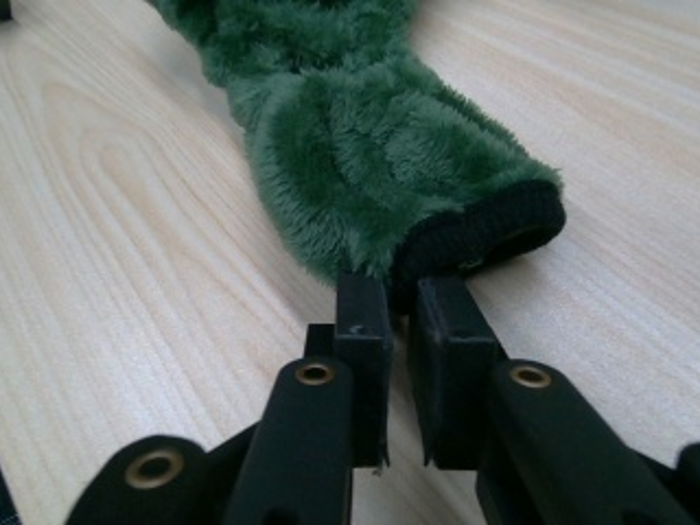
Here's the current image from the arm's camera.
What is the depth value of point column 364, row 375? Tell me briefly.
Answer:
Roughly 73 mm from the viewpoint.
Next: point column 33, row 138 or point column 475, row 156, which is closer to the camera? Answer in a sentence.
Answer:
The closer one is point column 475, row 156.
Please estimate how far point column 475, row 156 lies from point column 138, row 230. Tell me briefly.
Answer:
Just about 107 mm.
In the actual world, point column 147, row 388 is how far from point column 484, row 289? Tell me briefly.
Answer:
Roughly 92 mm in a straight line.
Estimate the distance from the camera to point column 147, row 388. Answer in a sentence.
Answer:
I'd estimate 126 mm.
Looking at this photo, what's the depth of point column 484, row 289? Answer in a sentence.
Answer:
It's about 119 mm away.
Can you tell how far point column 154, row 156 is from the camera? Answer in a sentence.
Answer:
It's roughly 161 mm from the lens.
